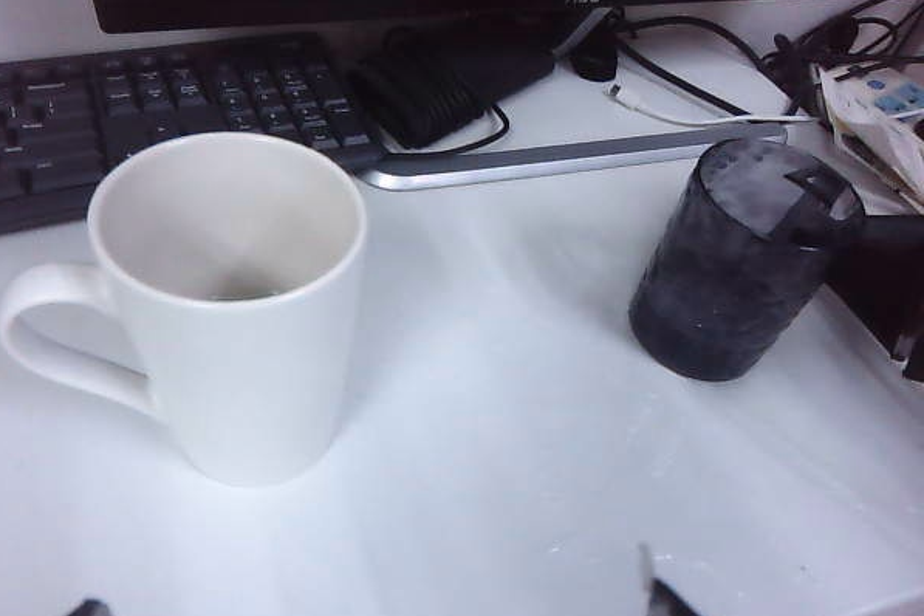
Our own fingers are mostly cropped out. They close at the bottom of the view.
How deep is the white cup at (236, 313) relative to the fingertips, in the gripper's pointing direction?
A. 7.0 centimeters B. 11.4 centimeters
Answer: B.
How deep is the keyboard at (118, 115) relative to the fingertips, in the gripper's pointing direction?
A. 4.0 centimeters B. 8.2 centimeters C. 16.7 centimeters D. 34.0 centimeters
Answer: D.
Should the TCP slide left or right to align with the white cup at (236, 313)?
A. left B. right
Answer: A.
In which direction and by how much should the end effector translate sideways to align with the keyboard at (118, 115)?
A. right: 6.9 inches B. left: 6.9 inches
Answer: B.
